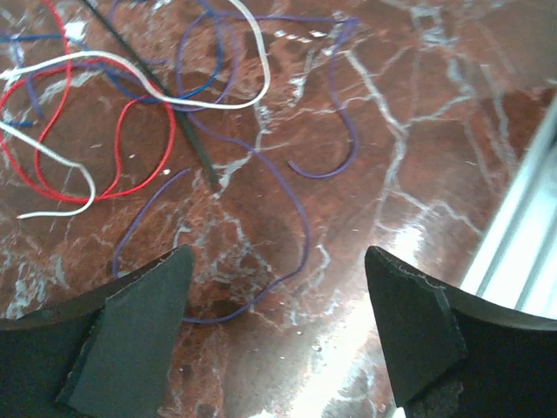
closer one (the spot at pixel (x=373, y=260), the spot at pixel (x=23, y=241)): spot at pixel (x=373, y=260)
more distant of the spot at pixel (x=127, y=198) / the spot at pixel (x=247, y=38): spot at pixel (x=247, y=38)
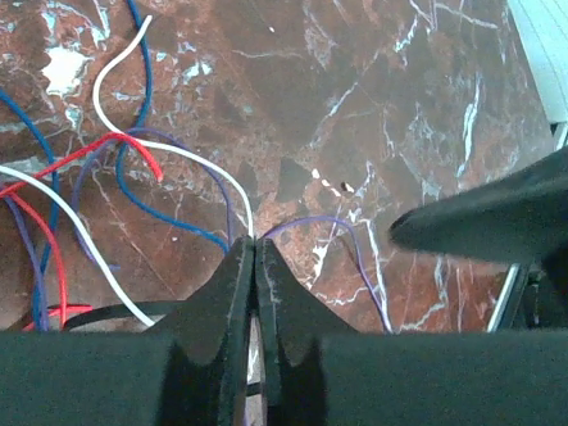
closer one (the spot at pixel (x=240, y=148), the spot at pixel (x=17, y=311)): spot at pixel (x=17, y=311)
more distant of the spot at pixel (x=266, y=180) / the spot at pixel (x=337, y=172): spot at pixel (x=337, y=172)
